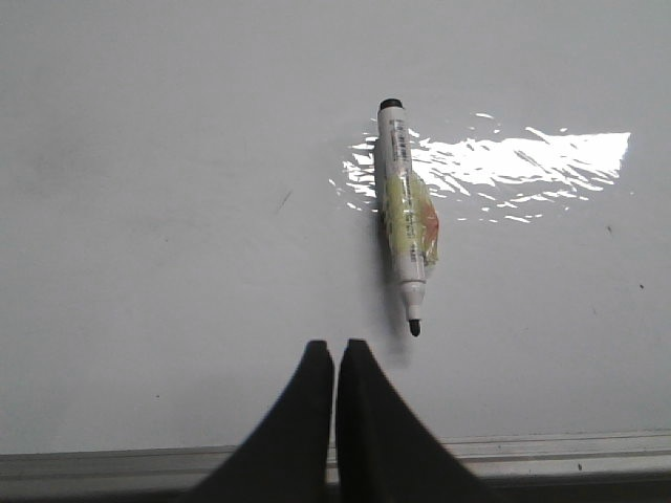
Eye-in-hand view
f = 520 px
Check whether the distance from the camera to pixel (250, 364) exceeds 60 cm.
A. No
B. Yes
A
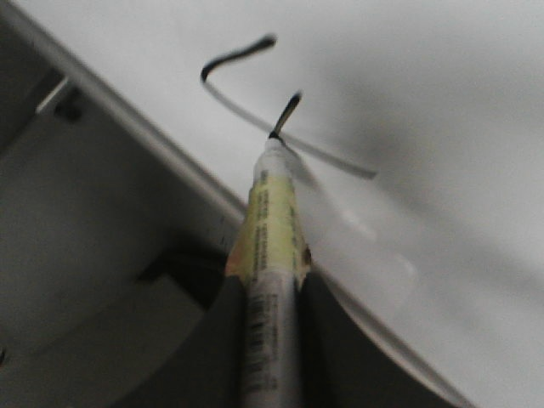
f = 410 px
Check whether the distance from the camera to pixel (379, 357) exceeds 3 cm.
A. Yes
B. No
A
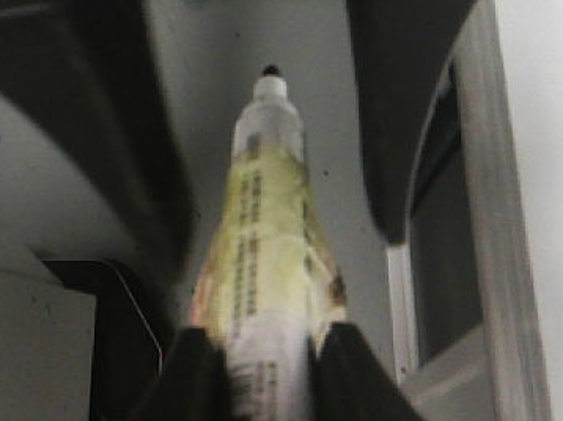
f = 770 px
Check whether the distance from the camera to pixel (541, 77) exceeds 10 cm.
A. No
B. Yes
B
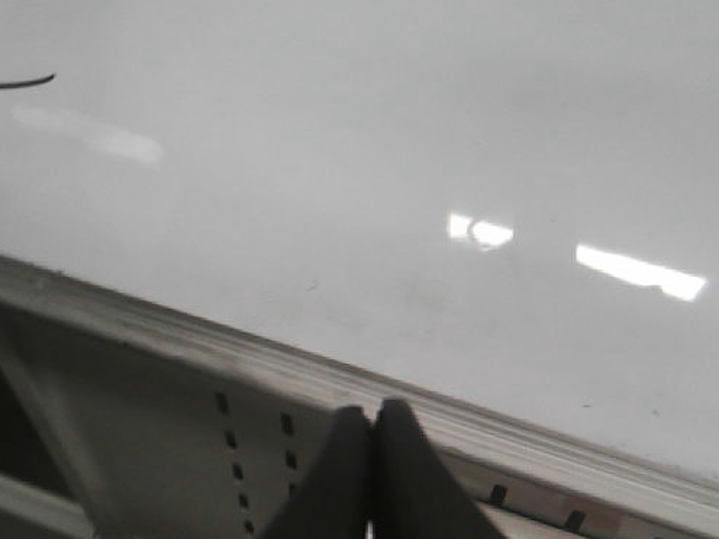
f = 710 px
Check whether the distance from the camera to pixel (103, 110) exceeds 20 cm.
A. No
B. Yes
B
